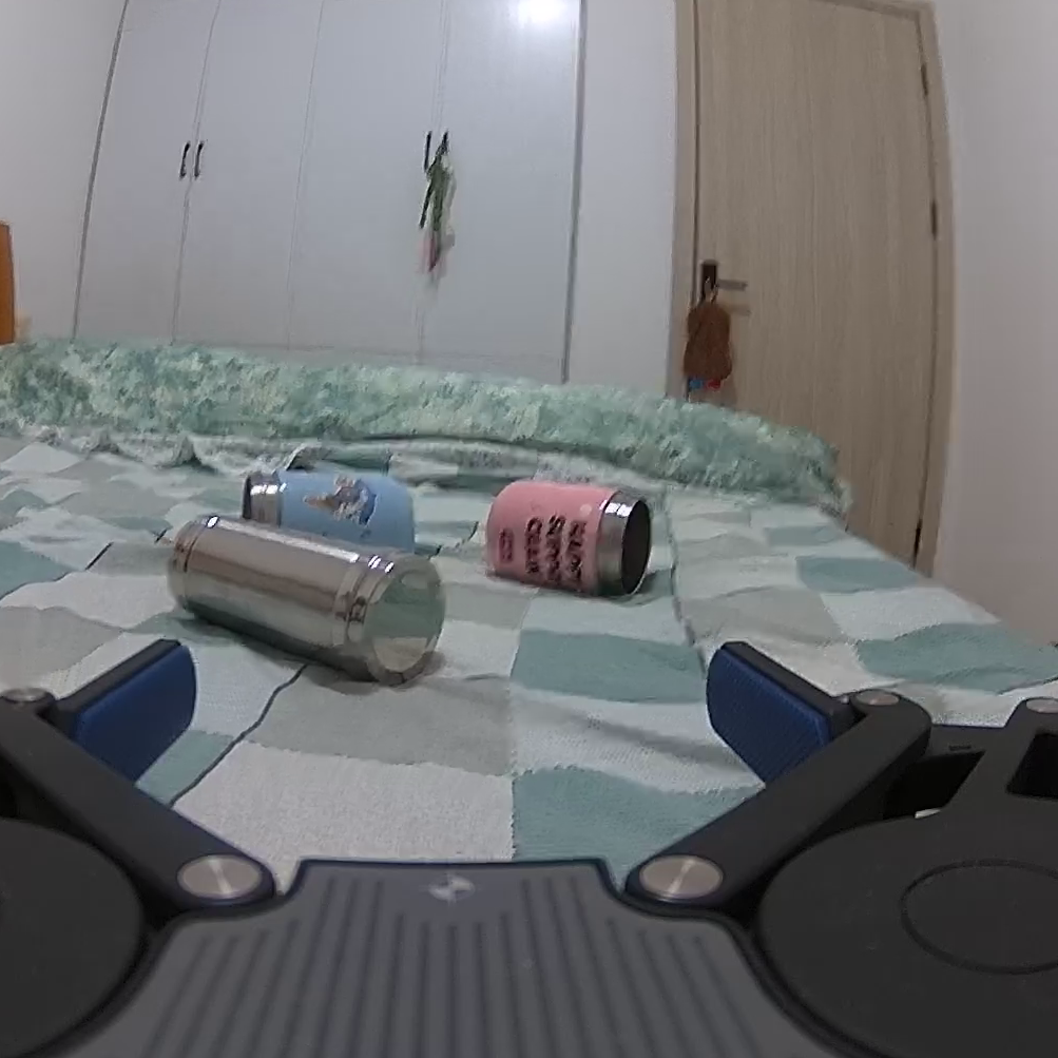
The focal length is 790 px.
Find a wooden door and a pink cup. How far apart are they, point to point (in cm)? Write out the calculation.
Wooden door: pixel (812, 248), depth ≈ 215.2 cm
Pink cup: pixel (564, 535), depth ≈ 57.1 cm
Gap in the image plane ≈ 124.3 cm
Depth gap = 215.2 - 57.1 = 158.1 cm
Distance = √(gap in the image plane² + depth gap²) = √(124.3² + 158.1²) = 201.1 cm
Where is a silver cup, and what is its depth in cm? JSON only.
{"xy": [306, 598], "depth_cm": 36.3}
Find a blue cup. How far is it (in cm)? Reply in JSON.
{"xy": [338, 503], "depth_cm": 53.1}
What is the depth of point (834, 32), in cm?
207.1
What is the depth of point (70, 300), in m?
2.530
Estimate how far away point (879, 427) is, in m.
2.159
